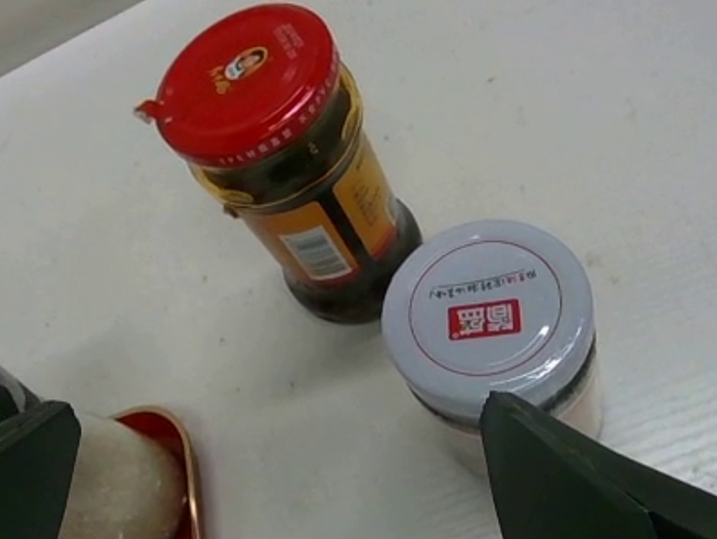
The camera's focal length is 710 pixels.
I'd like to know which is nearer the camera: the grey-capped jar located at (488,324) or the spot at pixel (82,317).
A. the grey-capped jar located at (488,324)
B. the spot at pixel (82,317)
A. the grey-capped jar located at (488,324)
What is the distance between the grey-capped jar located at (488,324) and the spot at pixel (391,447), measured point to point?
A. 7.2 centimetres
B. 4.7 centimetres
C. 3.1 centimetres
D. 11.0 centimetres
D. 11.0 centimetres
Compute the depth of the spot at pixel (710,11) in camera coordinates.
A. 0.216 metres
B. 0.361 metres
B. 0.361 metres
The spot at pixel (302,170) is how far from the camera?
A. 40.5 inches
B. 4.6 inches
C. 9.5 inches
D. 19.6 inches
C. 9.5 inches
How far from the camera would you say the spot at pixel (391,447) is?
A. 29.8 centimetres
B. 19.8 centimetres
A. 29.8 centimetres
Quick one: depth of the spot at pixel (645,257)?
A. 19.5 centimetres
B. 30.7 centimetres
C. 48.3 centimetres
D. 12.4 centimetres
B. 30.7 centimetres
